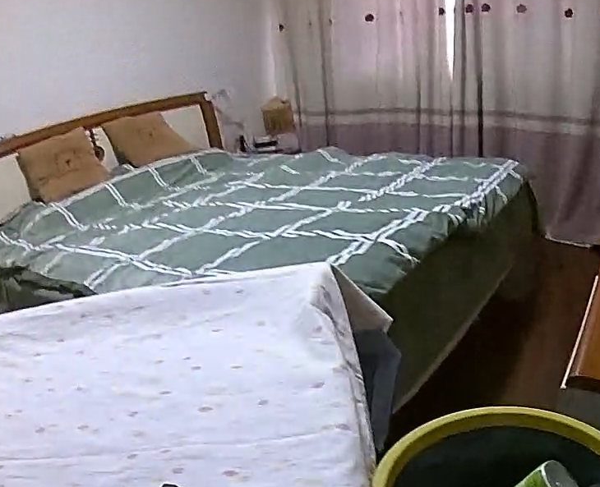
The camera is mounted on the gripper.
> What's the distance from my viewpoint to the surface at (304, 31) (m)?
Approx. 3.48 m.
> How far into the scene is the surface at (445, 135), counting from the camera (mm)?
Approx. 3078 mm.
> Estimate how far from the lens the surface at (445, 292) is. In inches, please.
Approx. 54 in.
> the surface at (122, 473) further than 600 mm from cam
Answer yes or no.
No.
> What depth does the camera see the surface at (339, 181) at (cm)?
Approx. 206 cm.
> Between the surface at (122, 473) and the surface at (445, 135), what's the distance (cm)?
Approx. 306 cm.
